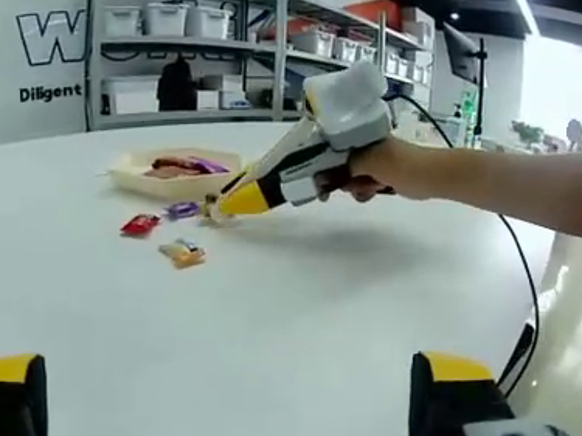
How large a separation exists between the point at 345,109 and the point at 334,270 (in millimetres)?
146

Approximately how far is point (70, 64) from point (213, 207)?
2.513 metres

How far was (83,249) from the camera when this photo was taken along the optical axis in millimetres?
270

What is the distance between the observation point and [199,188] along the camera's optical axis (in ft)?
1.355

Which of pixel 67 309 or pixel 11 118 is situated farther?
pixel 11 118

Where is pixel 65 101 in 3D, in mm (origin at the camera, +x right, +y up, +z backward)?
(-1721, 936, -2002)

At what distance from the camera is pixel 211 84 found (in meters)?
2.444

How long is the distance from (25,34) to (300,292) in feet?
8.978

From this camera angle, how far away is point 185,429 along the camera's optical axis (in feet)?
0.433

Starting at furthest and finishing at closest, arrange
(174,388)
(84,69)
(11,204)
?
(84,69)
(11,204)
(174,388)

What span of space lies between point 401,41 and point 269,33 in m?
2.101

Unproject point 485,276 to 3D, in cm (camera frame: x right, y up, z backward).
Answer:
(21.8, -6.3, -31.2)

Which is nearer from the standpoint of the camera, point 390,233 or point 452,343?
point 452,343

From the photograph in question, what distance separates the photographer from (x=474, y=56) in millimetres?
1795

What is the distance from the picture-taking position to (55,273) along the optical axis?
0.736ft

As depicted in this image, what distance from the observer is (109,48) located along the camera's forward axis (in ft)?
6.402

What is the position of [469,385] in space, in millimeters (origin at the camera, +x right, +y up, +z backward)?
(58, -50, -81)

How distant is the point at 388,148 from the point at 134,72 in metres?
2.623

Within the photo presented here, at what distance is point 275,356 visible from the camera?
193 millimetres

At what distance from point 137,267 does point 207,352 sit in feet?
0.389

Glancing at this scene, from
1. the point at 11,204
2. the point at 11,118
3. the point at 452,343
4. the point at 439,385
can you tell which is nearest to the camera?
the point at 439,385

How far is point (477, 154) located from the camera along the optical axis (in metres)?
0.296

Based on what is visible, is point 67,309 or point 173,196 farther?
point 173,196
